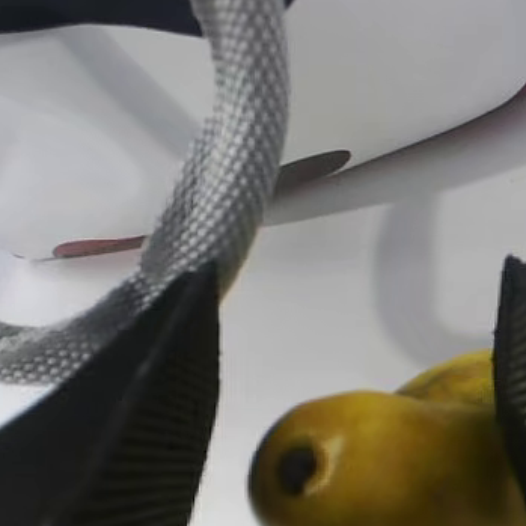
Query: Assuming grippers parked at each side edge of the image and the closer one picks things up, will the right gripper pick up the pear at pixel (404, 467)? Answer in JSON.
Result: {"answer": "yes"}
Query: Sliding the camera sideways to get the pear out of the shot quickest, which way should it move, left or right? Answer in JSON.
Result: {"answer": "left"}
